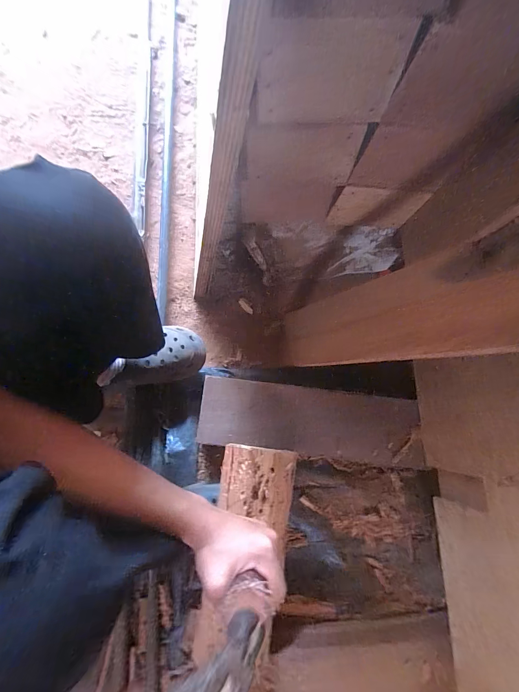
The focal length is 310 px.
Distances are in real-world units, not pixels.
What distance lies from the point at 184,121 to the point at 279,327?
597 millimetres

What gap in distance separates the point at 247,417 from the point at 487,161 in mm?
534

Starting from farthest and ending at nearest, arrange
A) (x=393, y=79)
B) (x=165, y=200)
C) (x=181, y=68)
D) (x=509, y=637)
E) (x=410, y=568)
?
(x=181, y=68) > (x=165, y=200) > (x=410, y=568) > (x=509, y=637) > (x=393, y=79)

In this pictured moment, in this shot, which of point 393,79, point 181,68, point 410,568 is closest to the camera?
point 393,79

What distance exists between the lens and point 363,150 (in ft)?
1.372

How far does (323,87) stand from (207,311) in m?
0.437

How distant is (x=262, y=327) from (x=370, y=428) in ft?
0.957

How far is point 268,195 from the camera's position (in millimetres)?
513

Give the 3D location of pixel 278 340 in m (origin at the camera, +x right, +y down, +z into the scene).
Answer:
(0.040, -0.011, 0.654)

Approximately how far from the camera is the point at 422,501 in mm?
579

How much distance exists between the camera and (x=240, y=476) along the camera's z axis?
0.470 metres

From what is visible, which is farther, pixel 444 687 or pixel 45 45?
pixel 45 45

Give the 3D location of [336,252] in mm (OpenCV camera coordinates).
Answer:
(163, -197, 660)

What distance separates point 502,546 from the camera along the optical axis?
438 mm

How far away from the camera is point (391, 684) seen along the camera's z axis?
463mm

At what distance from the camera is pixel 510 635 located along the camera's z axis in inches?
17.28

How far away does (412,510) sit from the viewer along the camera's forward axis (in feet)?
1.889

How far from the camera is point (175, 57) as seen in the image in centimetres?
87.5

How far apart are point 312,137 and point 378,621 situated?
29.50 inches

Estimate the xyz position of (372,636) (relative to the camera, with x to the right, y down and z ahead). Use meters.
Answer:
(0.177, 0.454, 0.490)

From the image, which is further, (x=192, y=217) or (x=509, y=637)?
(x=192, y=217)

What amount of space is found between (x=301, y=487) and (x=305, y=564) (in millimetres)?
125
